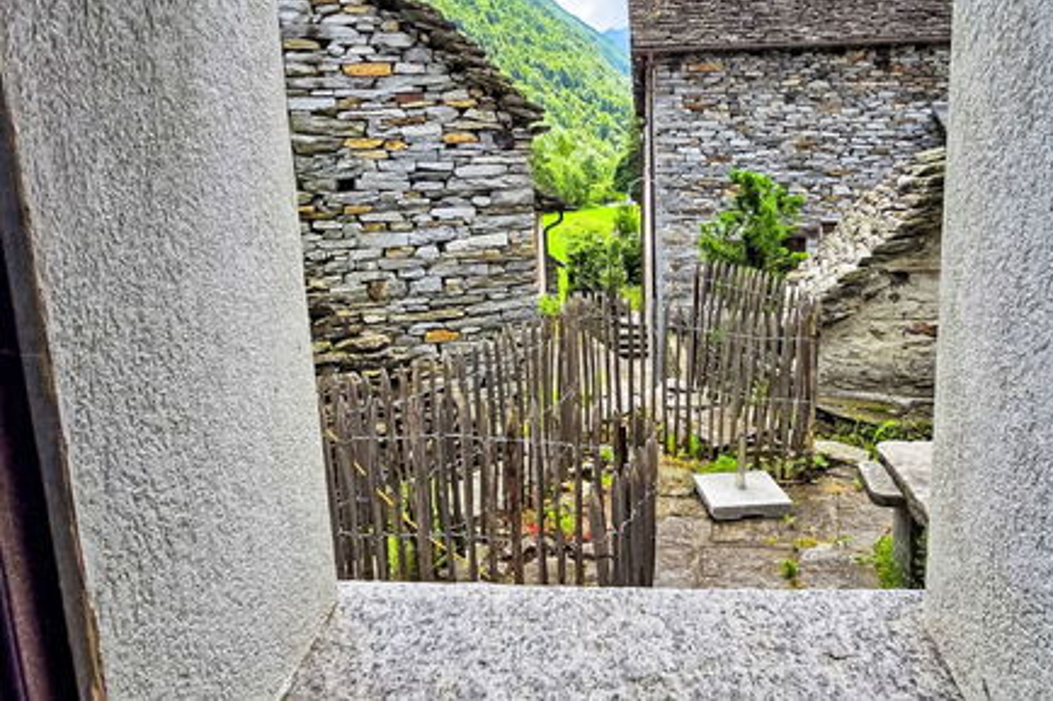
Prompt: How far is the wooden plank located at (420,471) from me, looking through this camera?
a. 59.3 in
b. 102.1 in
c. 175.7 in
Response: c

